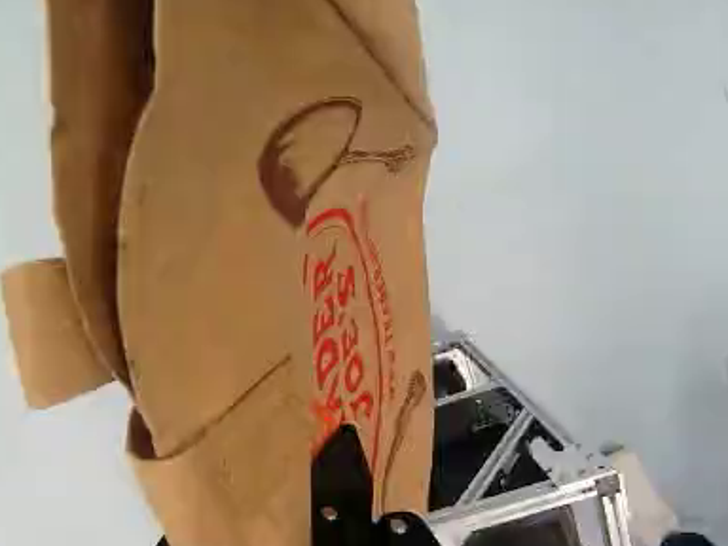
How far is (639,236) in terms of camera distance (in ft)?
3.332

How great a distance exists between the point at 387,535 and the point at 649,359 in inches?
44.38

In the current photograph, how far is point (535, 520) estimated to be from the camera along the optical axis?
1.687 feet

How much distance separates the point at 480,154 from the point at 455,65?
166 millimetres

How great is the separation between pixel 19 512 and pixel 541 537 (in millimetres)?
1211

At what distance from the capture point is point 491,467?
1.741 feet

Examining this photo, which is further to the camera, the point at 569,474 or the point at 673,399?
the point at 673,399

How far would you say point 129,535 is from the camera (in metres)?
1.017

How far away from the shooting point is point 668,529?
103.4 cm

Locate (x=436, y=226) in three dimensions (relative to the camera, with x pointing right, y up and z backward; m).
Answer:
(0.141, 0.087, -0.968)

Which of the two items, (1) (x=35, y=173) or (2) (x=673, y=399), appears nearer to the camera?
(1) (x=35, y=173)

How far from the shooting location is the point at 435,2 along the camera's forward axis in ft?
2.955

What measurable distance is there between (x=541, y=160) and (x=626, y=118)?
0.168 m

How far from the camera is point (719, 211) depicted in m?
1.025

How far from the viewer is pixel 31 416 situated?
936mm

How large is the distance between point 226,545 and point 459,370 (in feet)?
2.901

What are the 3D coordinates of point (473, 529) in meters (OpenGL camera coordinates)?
(0.114, -0.269, -0.464)

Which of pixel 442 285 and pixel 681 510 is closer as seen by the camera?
pixel 442 285

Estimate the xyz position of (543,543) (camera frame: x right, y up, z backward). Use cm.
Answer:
(20.5, -31.2, -51.9)

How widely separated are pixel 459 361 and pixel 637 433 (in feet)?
1.624

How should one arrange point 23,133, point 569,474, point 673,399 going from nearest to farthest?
point 569,474 < point 23,133 < point 673,399

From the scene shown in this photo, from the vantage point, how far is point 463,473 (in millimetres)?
611

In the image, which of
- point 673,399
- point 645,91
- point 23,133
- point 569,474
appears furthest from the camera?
point 673,399
